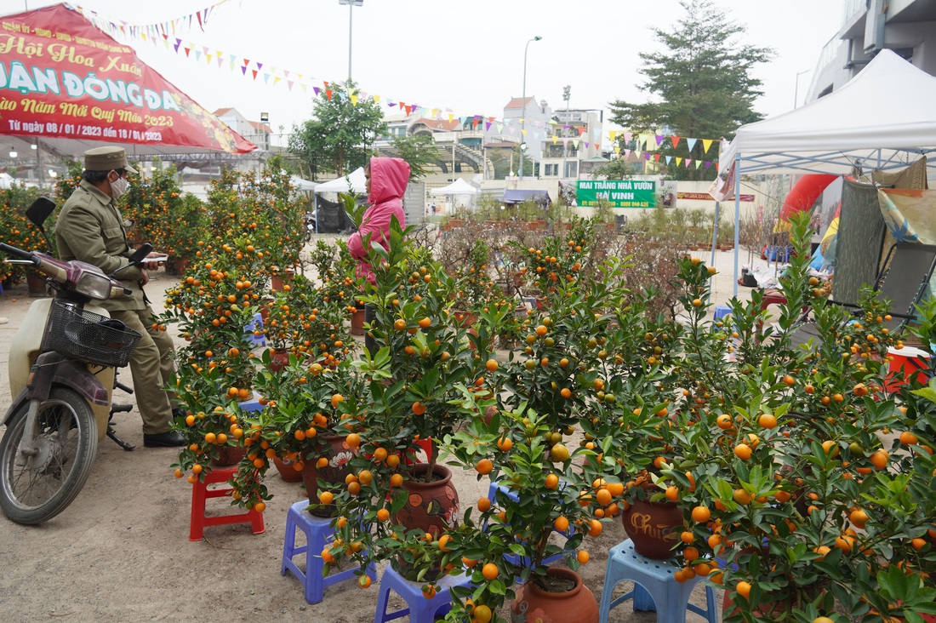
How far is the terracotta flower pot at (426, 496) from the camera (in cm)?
214.1
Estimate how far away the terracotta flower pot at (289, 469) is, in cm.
343.6
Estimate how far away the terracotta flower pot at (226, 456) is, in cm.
308.2
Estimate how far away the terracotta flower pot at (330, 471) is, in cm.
254.9
